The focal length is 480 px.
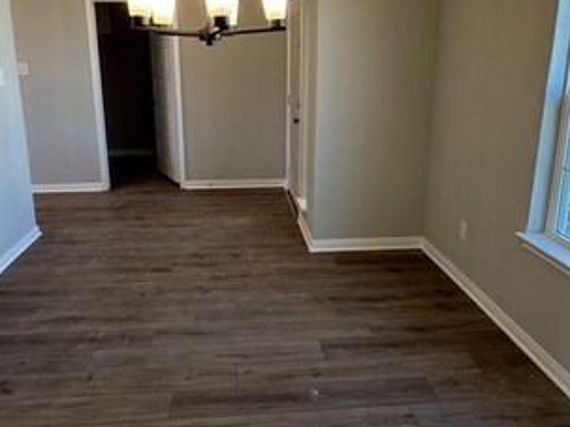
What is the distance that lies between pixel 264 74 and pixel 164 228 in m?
2.03

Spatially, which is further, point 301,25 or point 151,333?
point 301,25

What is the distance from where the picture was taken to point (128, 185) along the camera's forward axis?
5.57 m

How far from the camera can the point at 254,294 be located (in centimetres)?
312

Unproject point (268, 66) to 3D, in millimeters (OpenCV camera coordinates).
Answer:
(-191, -1613, 5043)

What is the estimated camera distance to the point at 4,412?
2.11 metres

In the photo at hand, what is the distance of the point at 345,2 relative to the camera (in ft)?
10.4

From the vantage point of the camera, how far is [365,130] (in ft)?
11.5

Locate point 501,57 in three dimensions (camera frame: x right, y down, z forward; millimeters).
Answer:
(1206, -886, 2632)

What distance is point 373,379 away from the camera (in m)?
2.36

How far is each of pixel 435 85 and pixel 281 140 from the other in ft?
7.28

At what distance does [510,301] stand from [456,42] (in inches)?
65.2

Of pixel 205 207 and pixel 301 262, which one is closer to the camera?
pixel 301 262

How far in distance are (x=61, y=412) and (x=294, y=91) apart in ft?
10.8

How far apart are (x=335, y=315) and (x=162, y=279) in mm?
1218

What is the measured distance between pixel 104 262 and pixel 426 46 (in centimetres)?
283

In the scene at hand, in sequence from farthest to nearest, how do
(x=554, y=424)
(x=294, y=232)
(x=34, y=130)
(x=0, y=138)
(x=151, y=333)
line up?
(x=34, y=130) → (x=294, y=232) → (x=0, y=138) → (x=151, y=333) → (x=554, y=424)

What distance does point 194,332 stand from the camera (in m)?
2.72

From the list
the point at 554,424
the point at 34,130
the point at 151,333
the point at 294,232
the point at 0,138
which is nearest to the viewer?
the point at 554,424

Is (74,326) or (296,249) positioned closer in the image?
(74,326)

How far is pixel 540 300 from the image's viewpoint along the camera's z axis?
96.2 inches

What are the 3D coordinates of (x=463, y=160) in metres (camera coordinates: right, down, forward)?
(1.16, -0.36, 3.13)

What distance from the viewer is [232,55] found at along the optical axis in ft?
16.3
